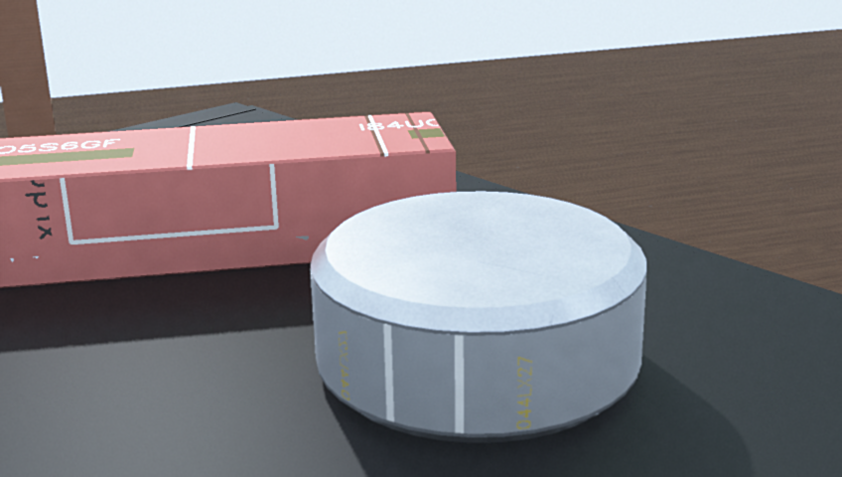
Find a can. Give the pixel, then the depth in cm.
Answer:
[479,315], 25.2 cm

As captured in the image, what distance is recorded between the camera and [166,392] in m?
0.291

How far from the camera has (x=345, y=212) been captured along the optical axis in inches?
14.22

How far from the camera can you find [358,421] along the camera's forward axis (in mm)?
275

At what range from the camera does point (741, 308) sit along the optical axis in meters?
0.330

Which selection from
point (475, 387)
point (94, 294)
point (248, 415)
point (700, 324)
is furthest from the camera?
point (94, 294)

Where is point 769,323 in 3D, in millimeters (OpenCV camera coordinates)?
(98, 24, 320)

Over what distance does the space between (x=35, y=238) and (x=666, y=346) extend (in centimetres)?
19.2

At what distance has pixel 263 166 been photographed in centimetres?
35.1

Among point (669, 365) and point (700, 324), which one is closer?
point (669, 365)

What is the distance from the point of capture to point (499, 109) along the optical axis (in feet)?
15.535

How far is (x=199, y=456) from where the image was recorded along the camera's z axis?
26.2 cm

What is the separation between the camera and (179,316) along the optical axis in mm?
332

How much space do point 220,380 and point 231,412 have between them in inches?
0.69

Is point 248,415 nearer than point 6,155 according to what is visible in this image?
Yes

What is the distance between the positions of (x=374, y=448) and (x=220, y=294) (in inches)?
3.97

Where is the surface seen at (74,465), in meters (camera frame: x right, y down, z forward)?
(-0.079, 0.052, 0.260)

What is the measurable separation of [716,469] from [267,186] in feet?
0.546
